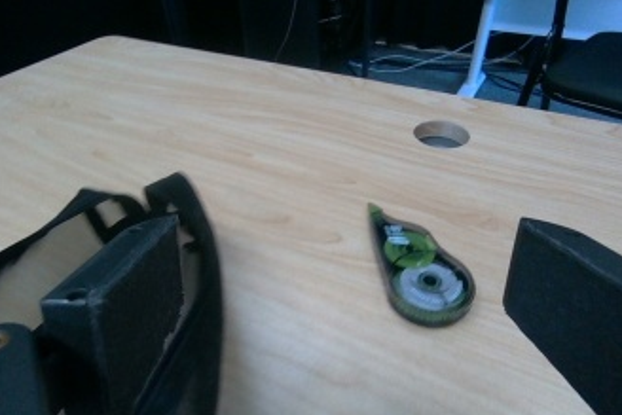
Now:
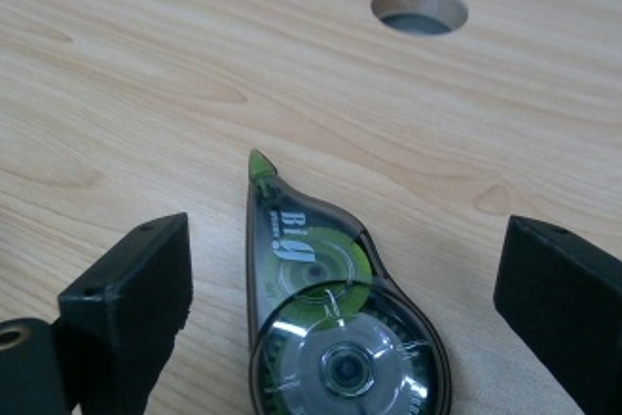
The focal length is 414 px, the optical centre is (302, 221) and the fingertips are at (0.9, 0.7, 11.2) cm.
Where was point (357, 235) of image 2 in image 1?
[425, 235]
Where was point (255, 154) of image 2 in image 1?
[370, 204]
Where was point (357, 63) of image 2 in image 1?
[411, 163]
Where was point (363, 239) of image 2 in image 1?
[428, 236]
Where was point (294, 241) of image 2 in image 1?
[398, 236]
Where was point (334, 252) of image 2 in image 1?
[416, 241]
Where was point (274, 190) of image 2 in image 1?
[382, 218]
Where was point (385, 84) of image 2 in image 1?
[428, 173]
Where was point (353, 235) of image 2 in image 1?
[423, 235]
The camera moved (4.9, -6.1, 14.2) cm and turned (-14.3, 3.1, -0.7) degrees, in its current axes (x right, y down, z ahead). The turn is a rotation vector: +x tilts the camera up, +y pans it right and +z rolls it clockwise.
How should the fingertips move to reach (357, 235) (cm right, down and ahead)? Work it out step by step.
In image 1: (425, 235)
Lens distortion: small
Corrected for the turn = (425, 235) rotated by (14.3, -3.1, 0.7) degrees = (404, 132)
Parallax in y = 132 − 235 = -103 px
Pixels from centre = 132 − 221 = -89 px
Depth = (focal length × move down − pixels from centre × move ahead) ÷ parallax = (414 × (-6.1) − (-89) × 14.2) ÷ (-103) = (-2525.4 − (-1263.8)) ÷ (-103) = -1261.6 ÷ (-103) = 12.2 cm
Right of the camera = (x − centre x) × depth ÷ focal length = (357 − 302) × 12.2 ÷ 414 = 1.6 cm
Down from the camera = (y − centre y) × depth ÷ focal length = (235 − 221) × 12.2 ÷ 414 = 0.4 cm
Offset = (right, down, depth) − fingertips = (1.6, 0.4, 12.2) − (0.9, 0.7, 11.2) = (0.7, -0.3, 1.0) cm
Between the fingers? maybe
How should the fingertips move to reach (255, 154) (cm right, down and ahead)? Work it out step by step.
In image 1: (370, 204)
Lens distortion: small
Corrected for the turn = (370, 204) rotated by (14.3, -3.1, 0.7) degrees = (350, 98)
Parallax in x = 350 − 255 = 95 px
Pixels from centre = 350 − 302 = 48 px
Depth = (focal length × move right − pixels from centre × move ahead) ÷ parallax = (414 × 4.9 − 48 × 14.2) ÷ 95 = (2028.6 − 681.6) ÷ 95 = 1347 ÷ 95 = 14.2 cm
Right of the camera = (x − centre x) × depth ÷ focal length = (255 − 302) × 14.2 ÷ 414 = -1.6 cm
Down from the camera = (y − centre y) × depth ÷ focal length = (154 − 221) × 14.2 ÷ 414 = -2.3 cm
Offset = (right, down, depth) − fingertips = (-1.6, -2.3, 14.2) − (0.9, 0.7, 11.2) = (-2.5, -3.0, 3.0) cm
Between the fingers? no
